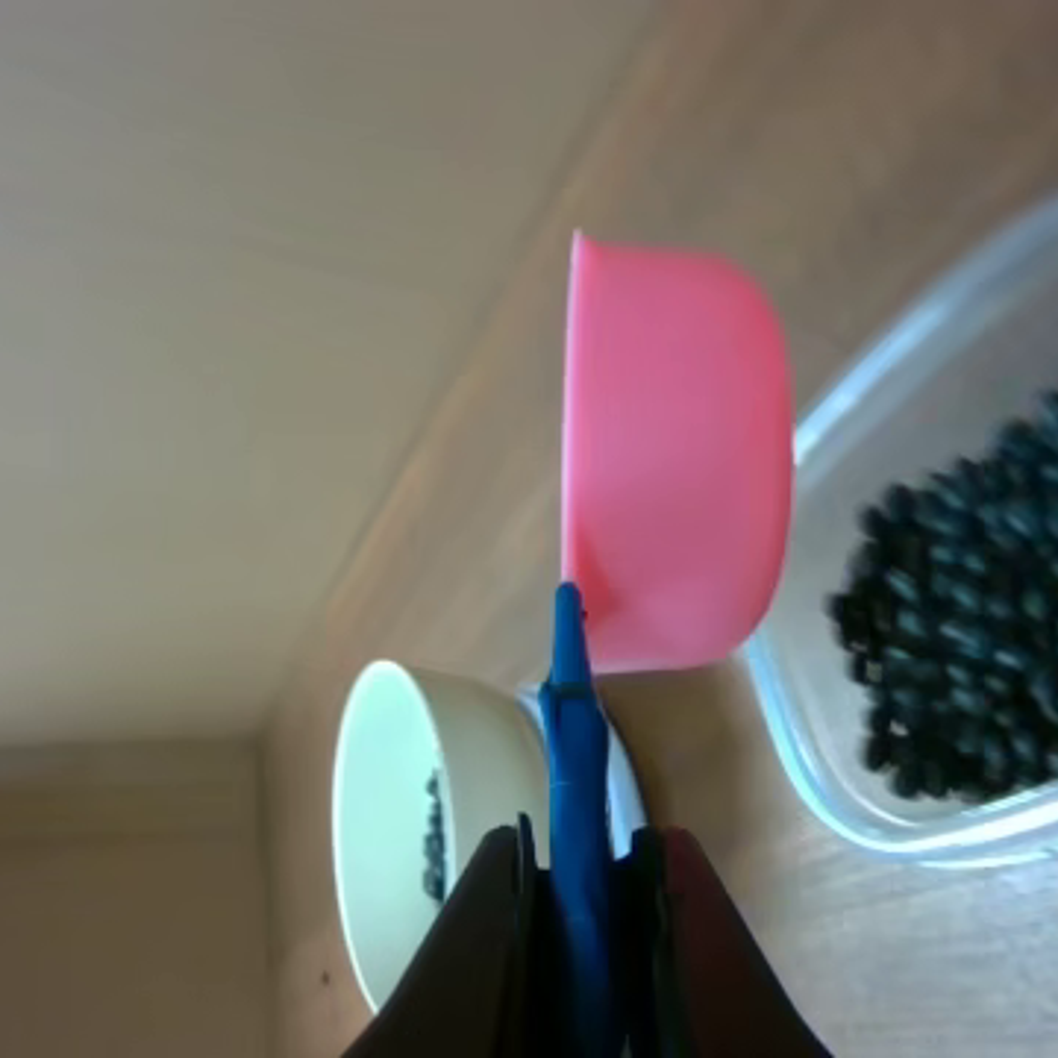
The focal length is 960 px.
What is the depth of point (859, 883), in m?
0.33
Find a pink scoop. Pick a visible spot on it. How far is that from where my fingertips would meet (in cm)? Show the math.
Where the fingertips would meet: pixel (596, 877), depth ≈ 9.5 cm
Pink scoop: pixel (677, 380), depth ≈ 13.8 cm
Ahead = object depth − fingertip depth = 13.8 − 9.5 = 4.3 cm
Right of the fingertips ≈ 1.2 cm
Down from the fingertips ≈ -5.6 cm
Total distance = √(ahead² + right² + down²) = √(4.3² + 1.2² + (-5.6)²) = 7.2 cm
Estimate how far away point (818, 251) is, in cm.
36.2
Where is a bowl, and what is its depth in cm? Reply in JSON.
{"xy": [448, 706], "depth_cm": 41.7}
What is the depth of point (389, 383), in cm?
66.8
